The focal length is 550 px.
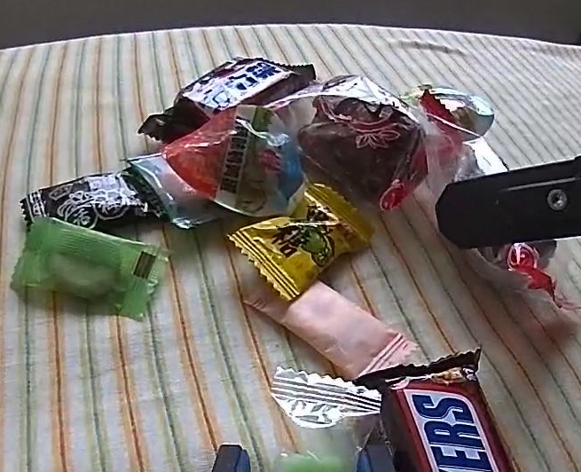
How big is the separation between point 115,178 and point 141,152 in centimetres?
3.0

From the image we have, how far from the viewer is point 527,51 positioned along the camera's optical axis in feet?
1.122

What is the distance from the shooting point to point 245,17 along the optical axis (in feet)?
2.207

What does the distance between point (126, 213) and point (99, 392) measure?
6.3 cm

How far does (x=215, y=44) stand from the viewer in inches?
10.94

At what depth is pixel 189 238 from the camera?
0.578 feet

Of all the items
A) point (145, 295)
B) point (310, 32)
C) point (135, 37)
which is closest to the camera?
point (145, 295)

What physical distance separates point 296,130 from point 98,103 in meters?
0.095

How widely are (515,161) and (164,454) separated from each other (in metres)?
0.199

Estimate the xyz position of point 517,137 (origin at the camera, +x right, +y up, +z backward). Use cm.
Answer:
(11.1, 5.1, -25.2)

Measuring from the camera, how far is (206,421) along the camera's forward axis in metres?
0.129

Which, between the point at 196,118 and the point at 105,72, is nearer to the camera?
the point at 196,118

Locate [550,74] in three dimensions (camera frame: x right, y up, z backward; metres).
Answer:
(0.168, 0.112, -0.322)

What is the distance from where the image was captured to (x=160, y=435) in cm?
12.5

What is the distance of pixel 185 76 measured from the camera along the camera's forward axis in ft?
0.821

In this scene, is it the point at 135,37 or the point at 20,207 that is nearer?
the point at 20,207

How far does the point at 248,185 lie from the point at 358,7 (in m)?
0.620

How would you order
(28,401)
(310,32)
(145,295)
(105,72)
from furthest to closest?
(310,32)
(105,72)
(145,295)
(28,401)

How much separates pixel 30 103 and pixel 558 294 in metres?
0.233

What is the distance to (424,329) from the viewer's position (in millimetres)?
161

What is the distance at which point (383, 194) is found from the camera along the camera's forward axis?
181 millimetres

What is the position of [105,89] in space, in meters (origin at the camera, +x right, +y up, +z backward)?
(-0.084, 0.070, -0.237)
